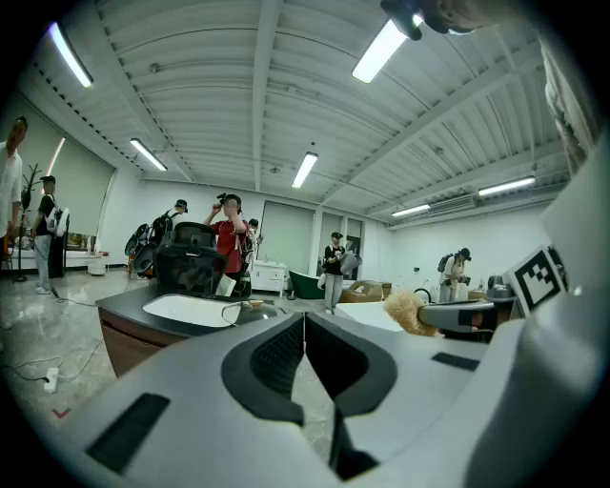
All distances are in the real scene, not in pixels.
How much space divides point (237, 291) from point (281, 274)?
2.042 metres

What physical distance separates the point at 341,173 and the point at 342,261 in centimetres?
187.0

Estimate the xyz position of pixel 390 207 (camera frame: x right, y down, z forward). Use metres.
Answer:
(2.460, -1.015, 3.668)

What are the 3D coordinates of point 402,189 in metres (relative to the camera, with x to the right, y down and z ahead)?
(2.386, -1.300, 2.951)

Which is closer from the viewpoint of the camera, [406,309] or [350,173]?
[406,309]

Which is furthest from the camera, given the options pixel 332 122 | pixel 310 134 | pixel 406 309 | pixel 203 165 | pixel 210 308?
pixel 203 165

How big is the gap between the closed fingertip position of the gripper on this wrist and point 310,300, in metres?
3.580

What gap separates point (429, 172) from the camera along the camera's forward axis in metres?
2.092

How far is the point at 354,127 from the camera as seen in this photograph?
5.325 ft

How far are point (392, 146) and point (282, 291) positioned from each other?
3676 mm

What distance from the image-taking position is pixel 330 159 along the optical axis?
96.04 inches

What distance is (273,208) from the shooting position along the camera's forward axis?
4.057 m

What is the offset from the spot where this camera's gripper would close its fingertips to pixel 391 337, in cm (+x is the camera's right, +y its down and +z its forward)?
(3.8, -0.4, -5.0)

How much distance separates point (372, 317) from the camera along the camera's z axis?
1.161 meters

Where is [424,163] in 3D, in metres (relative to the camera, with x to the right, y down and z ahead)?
(2.167, -1.430, 1.926)

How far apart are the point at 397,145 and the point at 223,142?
2859 millimetres

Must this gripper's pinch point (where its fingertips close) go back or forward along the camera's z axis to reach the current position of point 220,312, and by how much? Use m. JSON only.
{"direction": "forward", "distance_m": 0.474}

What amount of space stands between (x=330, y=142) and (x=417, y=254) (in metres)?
4.284

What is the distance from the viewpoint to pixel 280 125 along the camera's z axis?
1.750 metres

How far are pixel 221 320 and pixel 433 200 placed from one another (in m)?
4.886

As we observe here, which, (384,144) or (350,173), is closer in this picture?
(384,144)

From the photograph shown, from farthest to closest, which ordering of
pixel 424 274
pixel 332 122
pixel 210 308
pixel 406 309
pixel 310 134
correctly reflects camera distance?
pixel 424 274, pixel 310 134, pixel 332 122, pixel 210 308, pixel 406 309

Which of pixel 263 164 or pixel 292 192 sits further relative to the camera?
pixel 292 192

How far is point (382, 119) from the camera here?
4.535 ft

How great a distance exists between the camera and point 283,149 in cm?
228.4

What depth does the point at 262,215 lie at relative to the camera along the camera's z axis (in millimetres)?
3940

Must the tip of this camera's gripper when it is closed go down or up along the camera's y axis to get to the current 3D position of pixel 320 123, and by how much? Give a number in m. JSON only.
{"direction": "up", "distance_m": 1.723}
